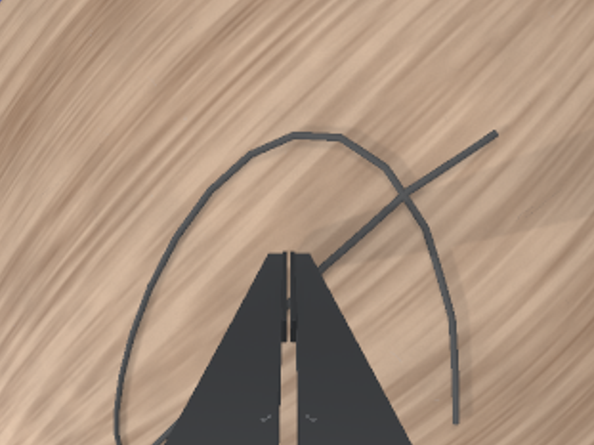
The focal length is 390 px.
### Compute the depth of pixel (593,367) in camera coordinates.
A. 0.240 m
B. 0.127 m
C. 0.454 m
B. 0.127 m

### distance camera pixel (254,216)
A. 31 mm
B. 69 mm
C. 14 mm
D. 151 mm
D. 151 mm

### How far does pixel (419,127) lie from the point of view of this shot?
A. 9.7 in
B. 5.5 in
B. 5.5 in

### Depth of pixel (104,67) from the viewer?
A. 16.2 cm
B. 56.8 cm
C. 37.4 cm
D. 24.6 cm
A. 16.2 cm

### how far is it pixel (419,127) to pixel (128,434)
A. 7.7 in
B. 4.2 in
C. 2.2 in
A. 7.7 in

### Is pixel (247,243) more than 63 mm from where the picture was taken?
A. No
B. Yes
B. Yes

